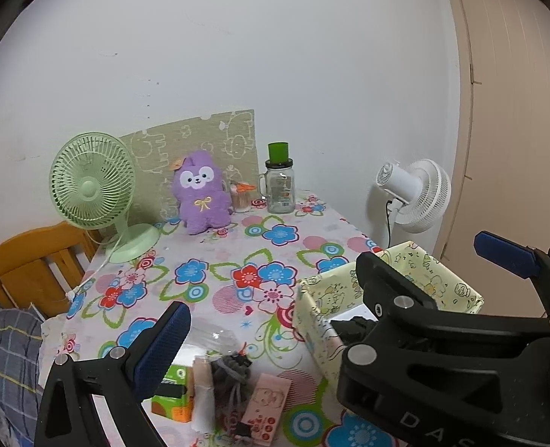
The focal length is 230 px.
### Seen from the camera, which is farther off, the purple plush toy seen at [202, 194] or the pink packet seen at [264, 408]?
the purple plush toy

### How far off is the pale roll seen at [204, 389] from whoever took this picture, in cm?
about 19.9 cm

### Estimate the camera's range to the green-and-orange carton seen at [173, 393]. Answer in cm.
about 19.2 cm

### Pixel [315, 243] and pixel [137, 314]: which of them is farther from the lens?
pixel [315, 243]

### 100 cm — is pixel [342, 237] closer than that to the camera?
yes

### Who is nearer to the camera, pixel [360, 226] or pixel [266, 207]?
pixel [266, 207]

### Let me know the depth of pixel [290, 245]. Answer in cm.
about 50.3 cm

